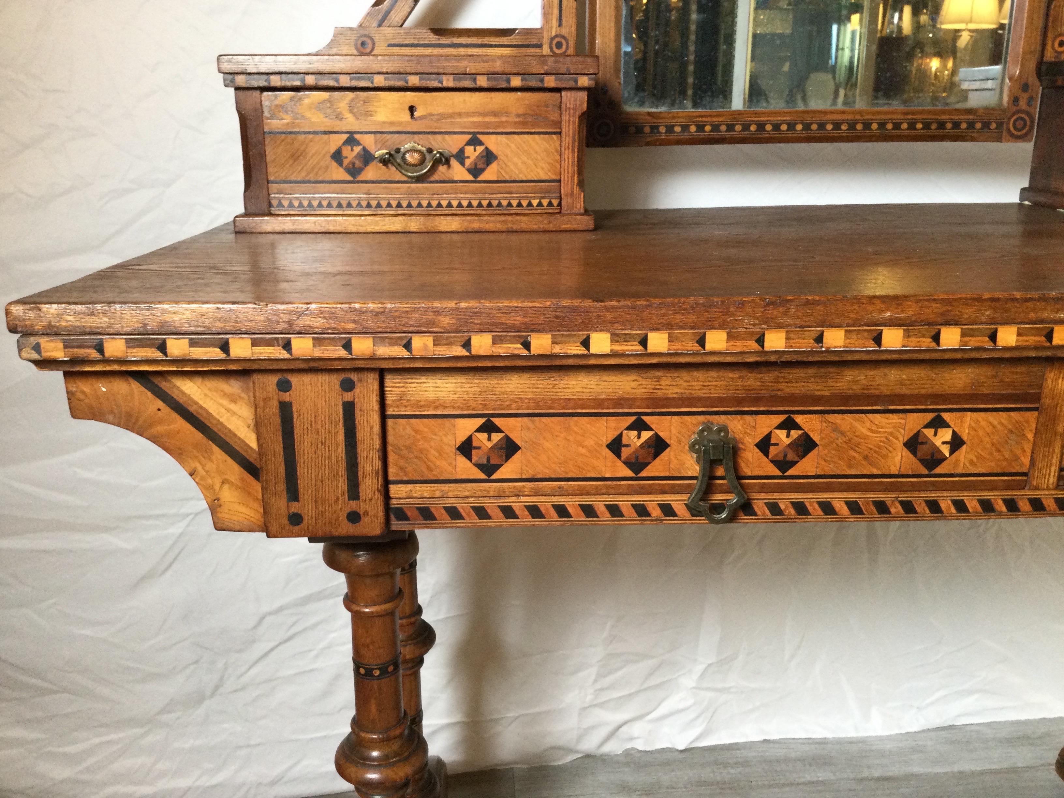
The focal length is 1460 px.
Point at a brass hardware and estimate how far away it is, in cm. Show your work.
Pixel: (710, 456)
Opposite edges: (711, 421), (718, 523)
Size in pixels = √((718 - 711)² + (523 - 421)²) = 102 px
Actual size ≈ 7.4 cm
Depth = focal length · actual size / size in pixels = 1460 · 7.4 / 102 = 105.9 cm
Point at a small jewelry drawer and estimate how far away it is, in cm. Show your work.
Pixel: (443, 152)
Opposite edges: (266, 152), (560, 152)
Size in pixels = 560 - 266 = 294 px
Actual size ≈ 27.4 cm
Depth = focal length · actual size / size in pixels = 1460 · 27.4 / 294 = 136.1 cm
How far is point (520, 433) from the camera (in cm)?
106.3
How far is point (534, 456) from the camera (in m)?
1.07
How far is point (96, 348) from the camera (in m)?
1.00
